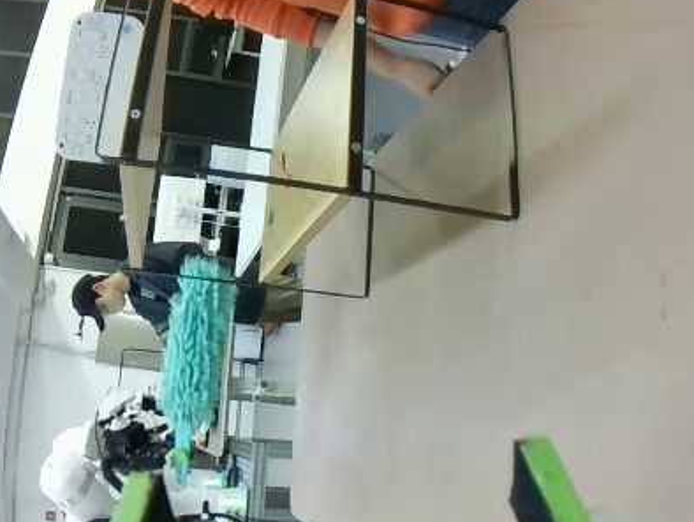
Prompt: Estimate depth: the surface at (495, 369).
(A) 32 centimetres
(B) 95 centimetres
(C) 55 centimetres
(D) 164 centimetres
Response: C

Prompt: Estimate depth: the surface at (330, 353).
(A) 106 centimetres
(B) 53 centimetres
(C) 27 centimetres
Response: A

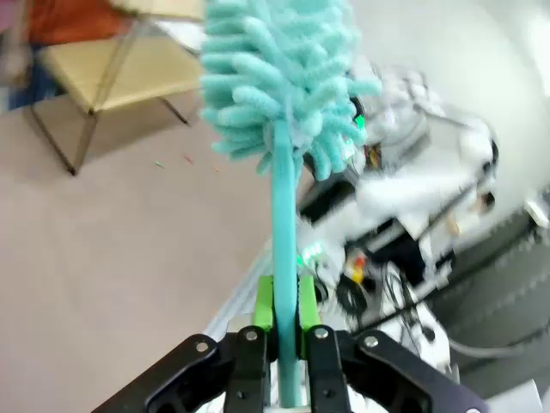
Prompt: Estimate depth: the surface at (443, 112).
(A) 22 centimetres
(B) 56 centimetres
(C) 88 centimetres
(D) 35 centimetres
Response: C

Prompt: Estimate depth: the surface at (479, 81).
(A) 282 centimetres
(B) 420 centimetres
(C) 625 centimetres
(D) 190 centimetres
Response: A

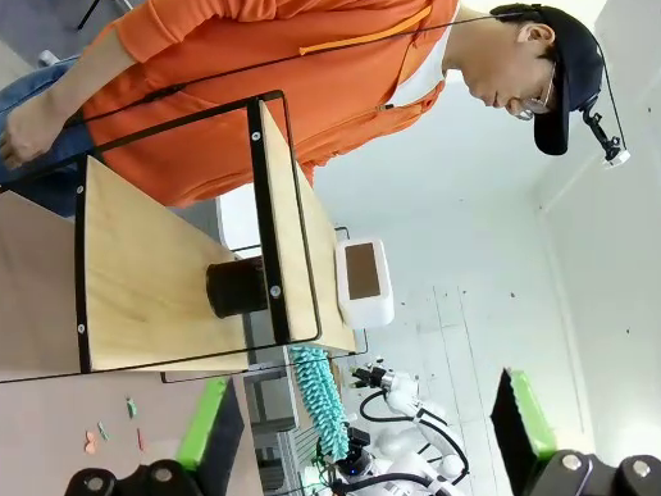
Prompt: Estimate depth: the surface at (465, 336).
(A) 362 centimetres
(B) 757 centimetres
Response: A

Prompt: Estimate depth: the surface at (285, 173).
(A) 16 centimetres
(B) 39 centimetres
(C) 25 centimetres
Response: B

